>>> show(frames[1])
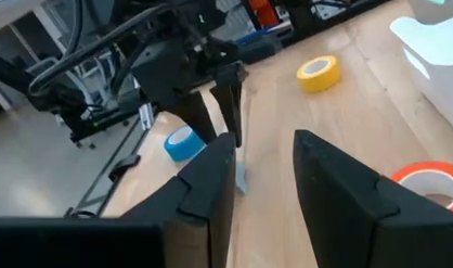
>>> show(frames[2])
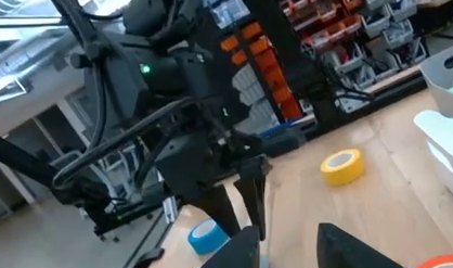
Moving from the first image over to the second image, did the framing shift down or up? up
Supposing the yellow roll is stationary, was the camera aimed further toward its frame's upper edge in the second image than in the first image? yes
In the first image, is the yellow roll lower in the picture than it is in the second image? no
